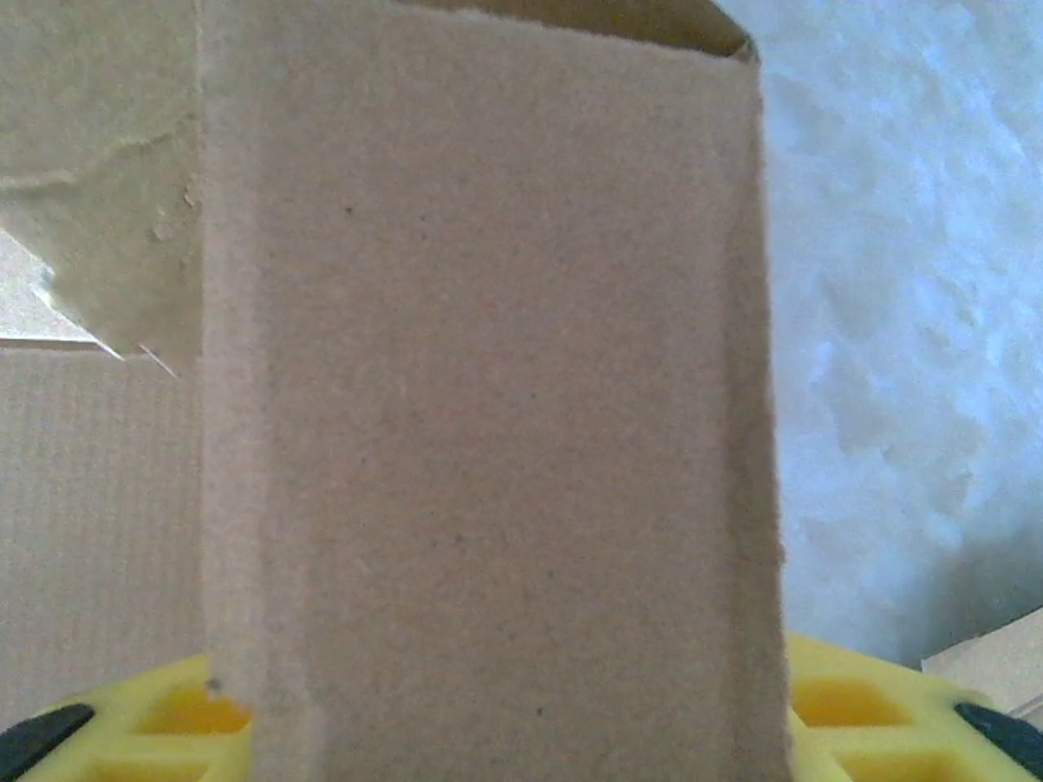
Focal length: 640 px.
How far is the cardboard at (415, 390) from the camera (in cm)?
5.2
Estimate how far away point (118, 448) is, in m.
0.180
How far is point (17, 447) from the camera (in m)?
0.174
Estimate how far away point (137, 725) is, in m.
0.061
